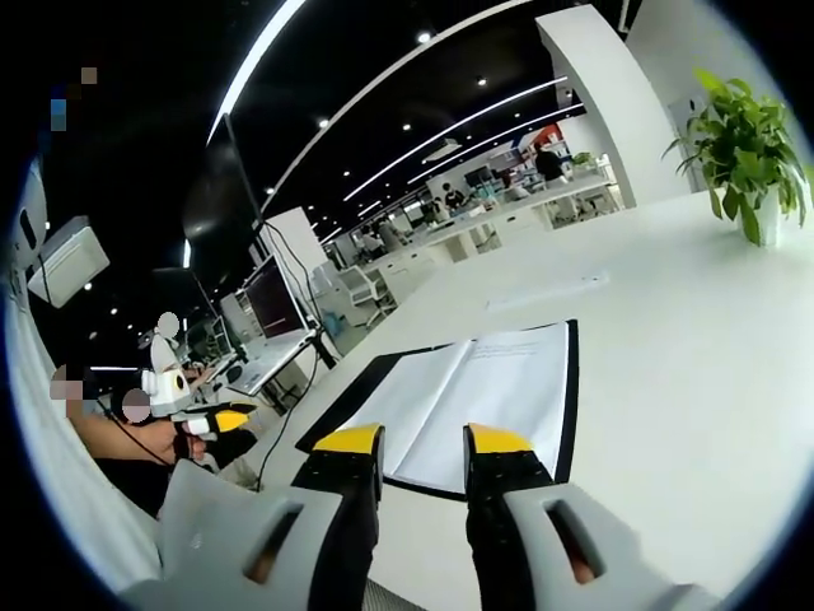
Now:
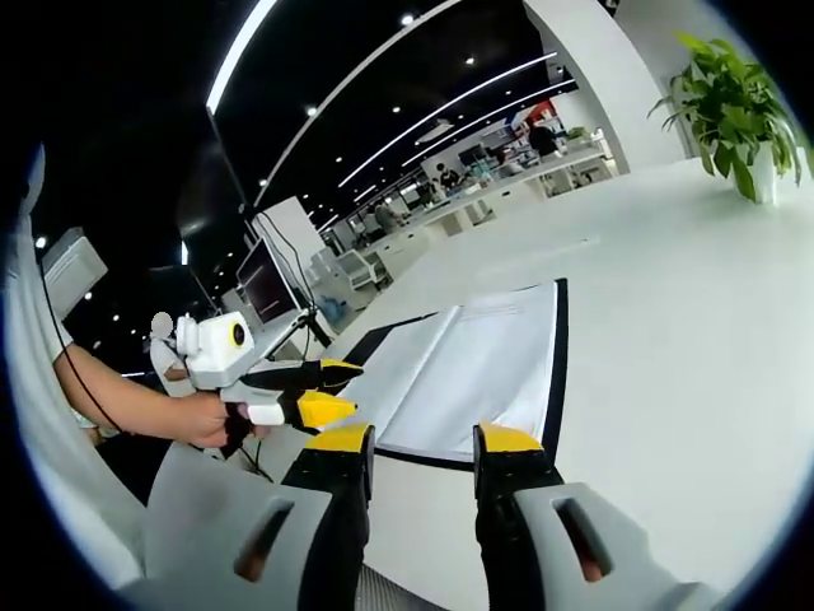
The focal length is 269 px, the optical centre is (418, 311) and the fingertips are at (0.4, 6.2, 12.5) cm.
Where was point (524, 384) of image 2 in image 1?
[538, 426]
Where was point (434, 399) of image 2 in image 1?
[449, 435]
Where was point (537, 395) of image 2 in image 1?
[550, 436]
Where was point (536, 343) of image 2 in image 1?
[549, 385]
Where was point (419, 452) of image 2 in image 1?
[433, 485]
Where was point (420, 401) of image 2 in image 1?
[435, 437]
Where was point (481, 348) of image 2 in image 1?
[496, 387]
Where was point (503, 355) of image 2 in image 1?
[517, 397]
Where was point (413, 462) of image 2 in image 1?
[427, 494]
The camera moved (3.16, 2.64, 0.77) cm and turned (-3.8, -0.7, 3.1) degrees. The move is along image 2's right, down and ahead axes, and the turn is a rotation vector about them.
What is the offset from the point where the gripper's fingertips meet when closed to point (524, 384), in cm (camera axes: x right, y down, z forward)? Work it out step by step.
Same point in image 1: (538, 426)
Lens distortion: too large to triangulate
Depth by eye ≈ 24.6 cm
Right of the camera ≈ 10.5 cm
Down from the camera ≈ 7.2 cm
From the fingertips = (right, down, depth) − fingertips = (10.5, 7.2, 24.6) − (0.4, 6.2, 12.5) = (10.1, 1.0, 12.1) cm
If I closed now, would that point be between the fingertips? no
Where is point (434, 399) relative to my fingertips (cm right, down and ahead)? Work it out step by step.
Same point in image 1: (449, 435)
Lens distortion: too large to triangulate
Depth by eye ≈ 30.2 cm
Right of the camera ≈ 1.8 cm
Down from the camera ≈ 10.2 cm
From the fingertips = (right, down, depth) − fingertips = (1.8, 10.2, 30.2) − (0.4, 6.2, 12.5) = (1.4, 4.0, 17.7) cm
If I closed now, would that point be between the fingertips? no
